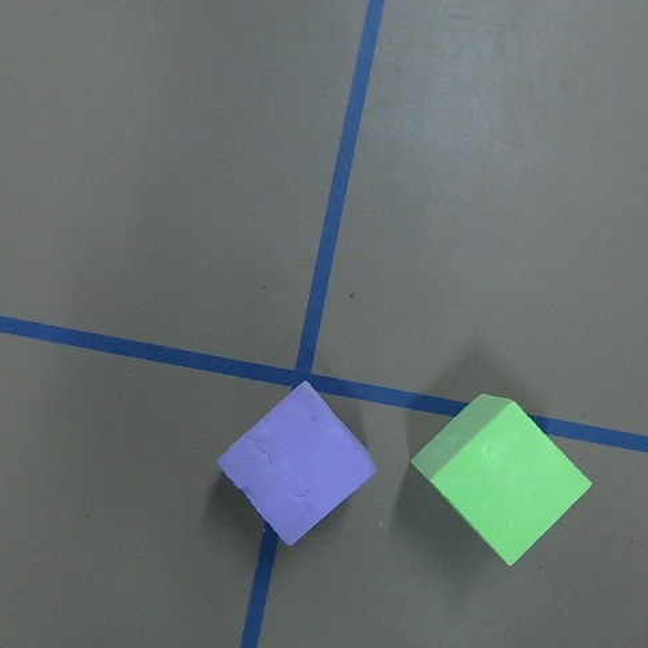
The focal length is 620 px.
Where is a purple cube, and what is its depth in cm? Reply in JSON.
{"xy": [297, 465], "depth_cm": 32.0}
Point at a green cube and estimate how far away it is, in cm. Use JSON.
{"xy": [498, 469], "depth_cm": 31.9}
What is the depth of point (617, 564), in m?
0.375
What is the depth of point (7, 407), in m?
0.378
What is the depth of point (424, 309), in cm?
38.4
